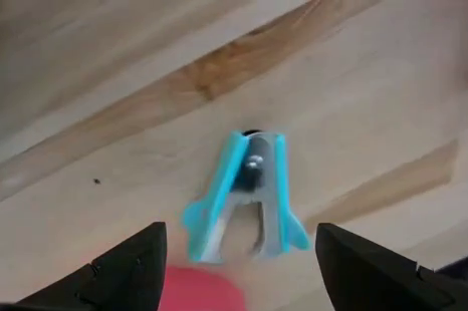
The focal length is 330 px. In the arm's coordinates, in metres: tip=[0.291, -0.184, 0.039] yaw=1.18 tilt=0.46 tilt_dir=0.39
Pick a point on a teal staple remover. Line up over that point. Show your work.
Teal staple remover: at (250, 179)
Spot straight below the gripper: (202, 171)
Gap right in the image ≈ 0.017 m
Gap up in the image ≈ 0.000 m
Image right, in the arm's axes = (cos(yaw), sin(yaw)) = (cos(1.18), sin(1.18)) = (0.381, 0.925)
Image up, in the arm's axes = (-sin(yaw), cos(yaw)) = (-0.925, 0.381)
Move = gap right × image right + gap up × image up = 0.017 × (0.381, 0.925) + 0.000 × (-0.925, 0.381) = (0.006, 0.016) m
Target = tip + move = (0.291, -0.184) + (0.006, 0.016) = (0.297, -0.168) m
Length of the move = √(0.006² + 0.016²) = 0.017 m
Lined up before moving (within 0.02 m)? 0.017 < 0.02, so yes
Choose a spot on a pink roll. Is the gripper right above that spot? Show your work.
Pink roll: at (203, 309)
Spot straight below the gripper: (202, 171)
Gap right in the image ≈ -0.010 m
Gap up in the image ≈ -0.063 m
Image right, in the arm's axes = (cos(yaw), sin(yaw)) = (cos(1.18), sin(1.18)) = (0.381, 0.925)
Image up, in the arm's axes = (-sin(yaw), cos(yaw)) = (-0.925, 0.381)
Move = gap right × image right + gap up × image up = -0.010 × (0.381, 0.925) + (-0.063) × (-0.925, 0.381) = (0.054, -0.033) m
Target = tip + move = (0.291, -0.184) + (0.054, -0.033) = (0.345, -0.217) m
Length of the move = √(0.054² + (-0.033)²) = 0.063 m
Lined up (within 0.02 m)? 0.063 ≥ 0.02, so no
